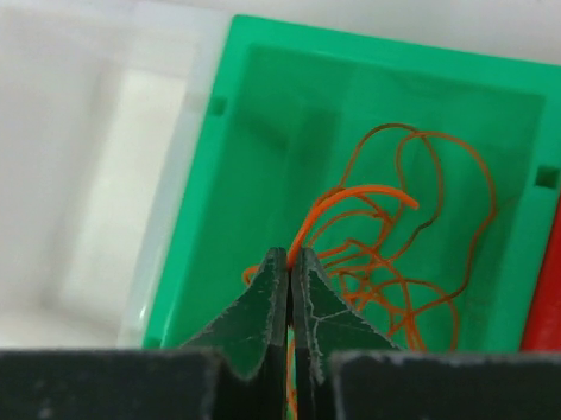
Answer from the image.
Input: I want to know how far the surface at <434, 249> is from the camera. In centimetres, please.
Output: 23.3
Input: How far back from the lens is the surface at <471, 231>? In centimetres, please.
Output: 22.9
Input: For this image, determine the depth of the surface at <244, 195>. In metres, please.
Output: 0.208
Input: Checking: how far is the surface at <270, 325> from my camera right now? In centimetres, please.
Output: 8.9
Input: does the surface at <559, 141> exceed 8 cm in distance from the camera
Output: Yes
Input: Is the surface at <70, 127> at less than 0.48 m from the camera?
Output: Yes
